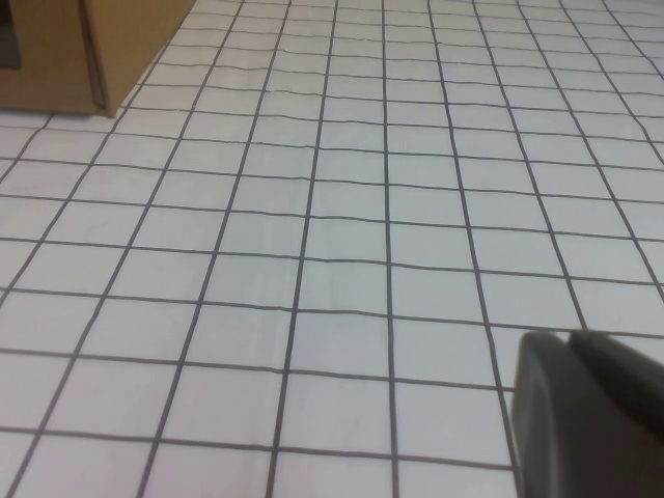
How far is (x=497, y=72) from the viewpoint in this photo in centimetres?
53.2

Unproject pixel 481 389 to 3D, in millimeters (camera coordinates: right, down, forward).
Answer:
(70, 59, 280)

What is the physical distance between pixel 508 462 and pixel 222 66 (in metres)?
0.39

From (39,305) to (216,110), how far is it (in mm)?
212

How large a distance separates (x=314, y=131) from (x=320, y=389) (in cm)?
22.6

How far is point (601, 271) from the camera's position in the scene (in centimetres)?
34.3

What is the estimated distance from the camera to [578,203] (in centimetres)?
39.1

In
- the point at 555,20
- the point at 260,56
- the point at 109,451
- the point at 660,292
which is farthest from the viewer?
the point at 555,20

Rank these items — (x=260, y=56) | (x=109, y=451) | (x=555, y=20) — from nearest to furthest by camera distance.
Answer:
(x=109, y=451), (x=260, y=56), (x=555, y=20)

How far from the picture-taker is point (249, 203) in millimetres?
378

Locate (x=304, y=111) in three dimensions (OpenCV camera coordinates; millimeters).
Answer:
(-14, -108, 468)

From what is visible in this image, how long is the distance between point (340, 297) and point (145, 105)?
0.792 feet

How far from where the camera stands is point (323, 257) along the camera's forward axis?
0.34 m

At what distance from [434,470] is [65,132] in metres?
0.33

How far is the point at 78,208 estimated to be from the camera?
0.37m

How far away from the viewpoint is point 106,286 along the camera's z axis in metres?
0.32

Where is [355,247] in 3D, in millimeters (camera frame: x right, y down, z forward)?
(18, -5, 351)

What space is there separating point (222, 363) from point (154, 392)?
3.2cm

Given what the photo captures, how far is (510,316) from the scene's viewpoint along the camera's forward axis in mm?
314

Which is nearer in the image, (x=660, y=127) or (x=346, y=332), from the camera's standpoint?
(x=346, y=332)

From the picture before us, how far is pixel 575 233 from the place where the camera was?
368 mm

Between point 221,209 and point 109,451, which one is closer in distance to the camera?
point 109,451

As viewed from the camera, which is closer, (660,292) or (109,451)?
(109,451)
